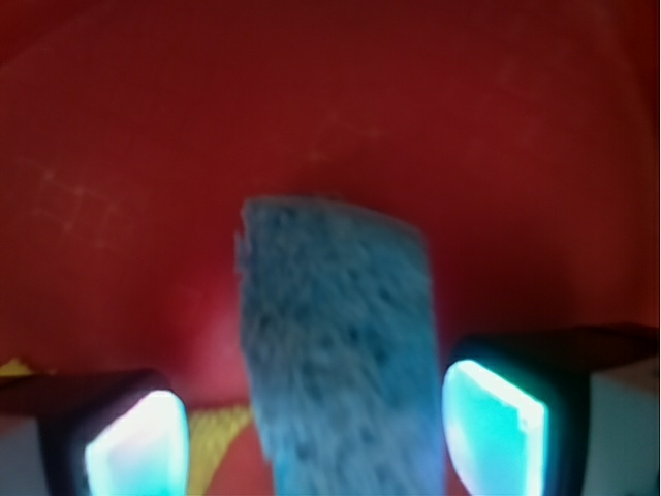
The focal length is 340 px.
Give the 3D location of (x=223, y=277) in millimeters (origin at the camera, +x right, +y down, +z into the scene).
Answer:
(-17, 5, 65)

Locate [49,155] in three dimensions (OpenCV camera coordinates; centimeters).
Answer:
(-5.7, -2.1, 6.9)

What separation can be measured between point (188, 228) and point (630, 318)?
96mm

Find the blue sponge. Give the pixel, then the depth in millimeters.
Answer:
(340, 340), 58 millimeters

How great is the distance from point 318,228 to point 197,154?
0.03 metres

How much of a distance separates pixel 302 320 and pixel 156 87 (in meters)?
0.06

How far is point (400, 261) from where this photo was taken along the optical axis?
60 mm

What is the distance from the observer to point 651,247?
6.6 cm

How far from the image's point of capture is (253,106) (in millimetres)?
67

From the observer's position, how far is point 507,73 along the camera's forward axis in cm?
6.4

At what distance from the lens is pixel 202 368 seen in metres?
0.07

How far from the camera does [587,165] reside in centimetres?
6.5

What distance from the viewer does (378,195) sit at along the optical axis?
0.225 ft

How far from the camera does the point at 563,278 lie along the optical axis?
0.224 ft

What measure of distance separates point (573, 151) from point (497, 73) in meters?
0.02
